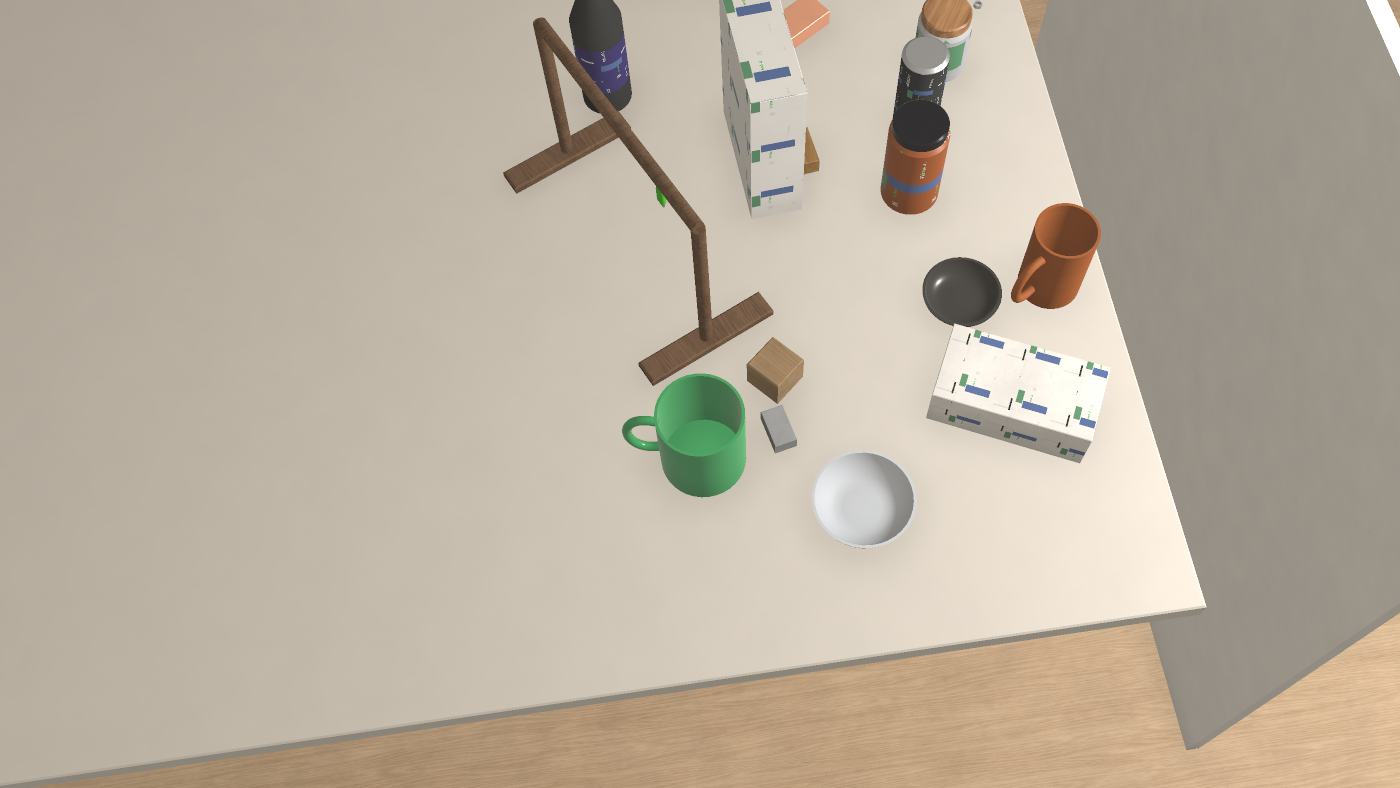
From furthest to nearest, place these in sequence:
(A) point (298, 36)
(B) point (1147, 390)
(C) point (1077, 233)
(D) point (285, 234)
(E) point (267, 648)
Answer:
(B) point (1147, 390) > (A) point (298, 36) > (D) point (285, 234) > (C) point (1077, 233) > (E) point (267, 648)

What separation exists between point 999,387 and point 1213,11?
61.8 centimetres

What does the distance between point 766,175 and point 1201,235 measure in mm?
661

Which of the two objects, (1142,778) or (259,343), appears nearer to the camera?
(259,343)

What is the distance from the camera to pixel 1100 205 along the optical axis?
86.73 inches

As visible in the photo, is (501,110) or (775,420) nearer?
(775,420)

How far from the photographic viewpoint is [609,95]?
5.380 ft

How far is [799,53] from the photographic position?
1699 millimetres

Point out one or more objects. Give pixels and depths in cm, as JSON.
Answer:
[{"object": "jar", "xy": [948, 29], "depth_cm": 158.3}, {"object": "cube", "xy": [775, 370], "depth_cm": 146.6}]

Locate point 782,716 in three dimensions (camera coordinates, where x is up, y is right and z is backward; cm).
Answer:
(-52.0, 13.3, -221.4)

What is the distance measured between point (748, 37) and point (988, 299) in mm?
392

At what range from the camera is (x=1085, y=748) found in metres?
2.173

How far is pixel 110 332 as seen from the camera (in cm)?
156.9

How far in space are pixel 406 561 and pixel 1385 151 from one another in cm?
106.5

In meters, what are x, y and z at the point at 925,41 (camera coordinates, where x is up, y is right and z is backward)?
(0.393, 0.251, -1.532)

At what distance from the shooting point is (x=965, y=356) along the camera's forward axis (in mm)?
1446

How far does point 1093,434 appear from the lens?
140.3 cm

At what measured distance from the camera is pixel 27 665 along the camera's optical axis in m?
1.405
